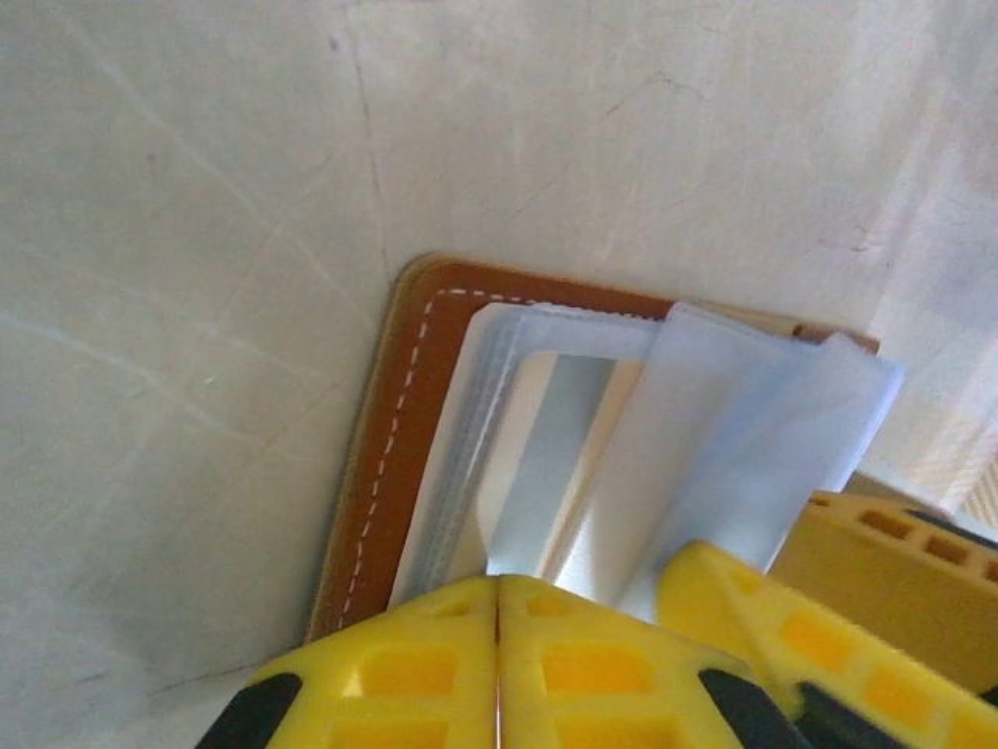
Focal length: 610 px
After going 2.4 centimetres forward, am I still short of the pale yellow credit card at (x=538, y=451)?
no
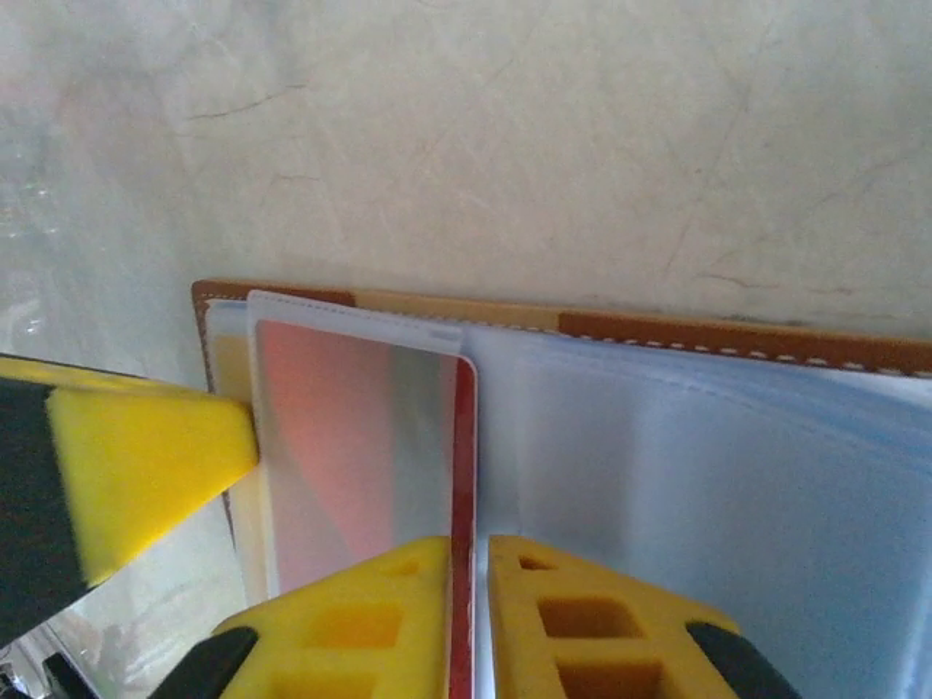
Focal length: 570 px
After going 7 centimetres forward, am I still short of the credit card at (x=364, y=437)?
no
